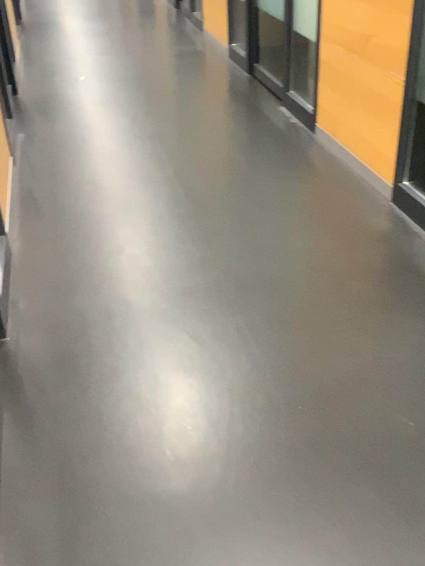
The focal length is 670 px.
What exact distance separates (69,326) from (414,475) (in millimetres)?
1304

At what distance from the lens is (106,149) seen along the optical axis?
405cm

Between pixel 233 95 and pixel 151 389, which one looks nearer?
pixel 151 389

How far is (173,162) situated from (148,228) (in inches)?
32.7

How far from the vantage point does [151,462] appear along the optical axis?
1.86 m

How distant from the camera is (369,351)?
7.33 feet

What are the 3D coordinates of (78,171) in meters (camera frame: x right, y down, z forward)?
(-0.74, -0.62, 3.76)

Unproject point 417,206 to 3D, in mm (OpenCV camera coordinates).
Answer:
(960, -359, 3129)

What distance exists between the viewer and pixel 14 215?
3230 millimetres

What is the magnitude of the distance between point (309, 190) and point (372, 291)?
39.3 inches

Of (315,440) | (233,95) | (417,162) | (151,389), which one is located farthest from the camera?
(233,95)

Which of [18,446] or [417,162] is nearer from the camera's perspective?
[18,446]

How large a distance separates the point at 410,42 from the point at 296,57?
154cm

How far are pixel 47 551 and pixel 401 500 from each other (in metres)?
0.89

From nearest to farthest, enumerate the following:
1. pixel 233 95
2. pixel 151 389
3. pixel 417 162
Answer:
pixel 151 389
pixel 417 162
pixel 233 95

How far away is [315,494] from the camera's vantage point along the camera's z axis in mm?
1738

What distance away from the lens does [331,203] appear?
10.7 feet

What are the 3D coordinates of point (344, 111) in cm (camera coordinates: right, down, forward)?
(73, -95, 371)

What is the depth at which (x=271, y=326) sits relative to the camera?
7.86 feet

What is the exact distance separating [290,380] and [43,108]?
341 cm

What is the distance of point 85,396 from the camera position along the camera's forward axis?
211cm

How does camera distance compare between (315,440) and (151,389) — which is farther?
(151,389)

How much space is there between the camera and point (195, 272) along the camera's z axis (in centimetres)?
275
